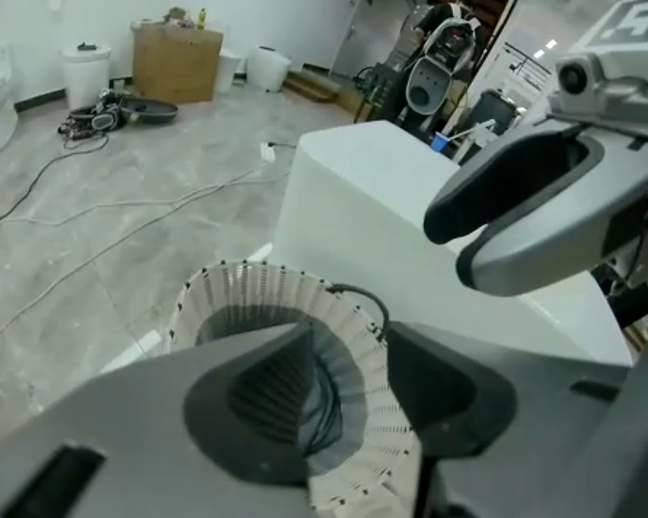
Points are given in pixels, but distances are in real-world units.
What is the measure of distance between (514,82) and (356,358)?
360.65 inches

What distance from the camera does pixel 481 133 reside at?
1784mm

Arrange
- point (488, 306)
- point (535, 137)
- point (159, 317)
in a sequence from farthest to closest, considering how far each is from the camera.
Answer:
point (159, 317)
point (488, 306)
point (535, 137)

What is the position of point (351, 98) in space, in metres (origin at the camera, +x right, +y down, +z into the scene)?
(0.376, -2.428, 2.724)

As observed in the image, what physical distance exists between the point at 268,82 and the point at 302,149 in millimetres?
2807

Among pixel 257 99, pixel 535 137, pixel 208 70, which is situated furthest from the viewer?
pixel 257 99

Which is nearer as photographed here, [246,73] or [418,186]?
[418,186]

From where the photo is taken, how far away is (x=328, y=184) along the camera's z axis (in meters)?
0.433

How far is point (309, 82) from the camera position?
2694mm

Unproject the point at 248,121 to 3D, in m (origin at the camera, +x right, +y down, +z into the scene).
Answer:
(-0.679, -1.140, 1.596)

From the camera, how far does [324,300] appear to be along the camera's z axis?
452mm

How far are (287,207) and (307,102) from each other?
2.762 metres

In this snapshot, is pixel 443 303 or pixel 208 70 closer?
pixel 443 303

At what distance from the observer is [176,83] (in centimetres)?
127.4

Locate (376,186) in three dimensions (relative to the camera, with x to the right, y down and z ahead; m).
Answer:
(0.107, -0.147, 0.420)

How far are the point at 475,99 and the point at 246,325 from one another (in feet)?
12.393

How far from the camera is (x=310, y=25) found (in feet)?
7.450

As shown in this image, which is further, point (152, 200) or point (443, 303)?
point (152, 200)

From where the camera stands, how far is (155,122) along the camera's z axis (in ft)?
3.865

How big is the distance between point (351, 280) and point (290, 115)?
213.1 cm

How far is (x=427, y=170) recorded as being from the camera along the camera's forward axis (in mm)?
604

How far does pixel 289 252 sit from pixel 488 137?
258.3cm

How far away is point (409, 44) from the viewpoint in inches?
77.33
